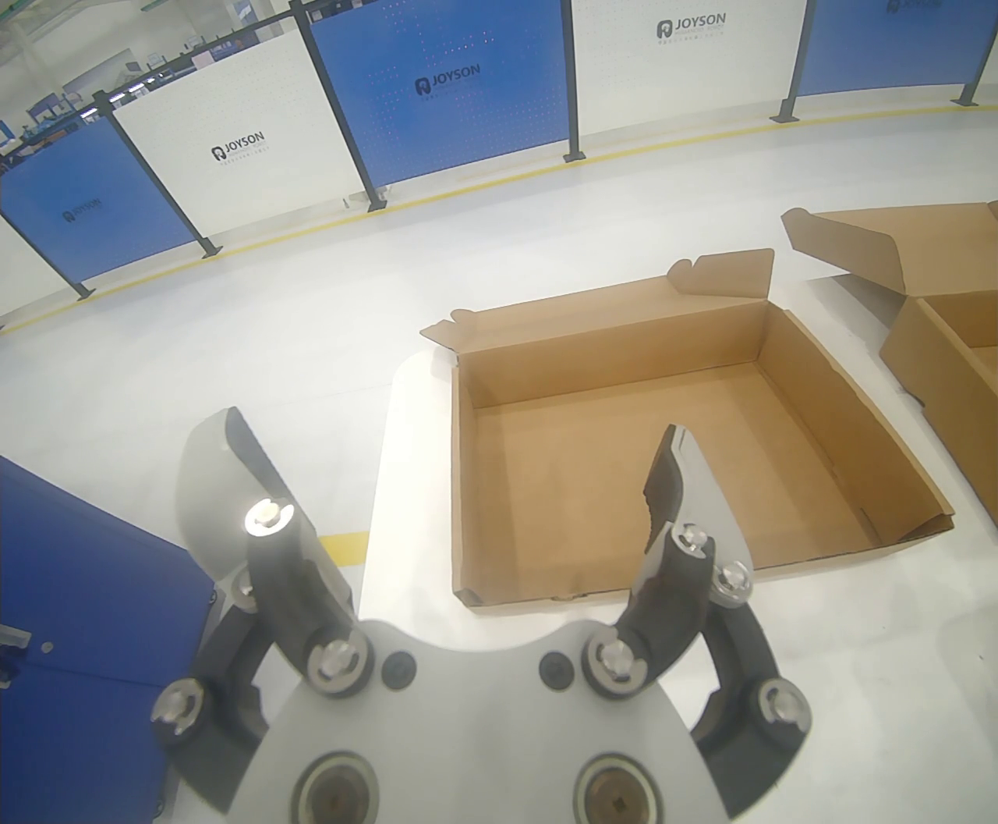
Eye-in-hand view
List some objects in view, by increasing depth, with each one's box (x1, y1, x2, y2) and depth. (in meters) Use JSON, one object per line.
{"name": "open cardboard box", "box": [423, 250, 951, 606], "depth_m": 0.396}
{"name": "white barrier panel", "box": [572, 0, 805, 134], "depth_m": 2.211}
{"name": "blue barrier panel", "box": [313, 0, 568, 186], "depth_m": 2.276}
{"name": "white barrier panel", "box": [116, 30, 363, 236], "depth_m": 2.386}

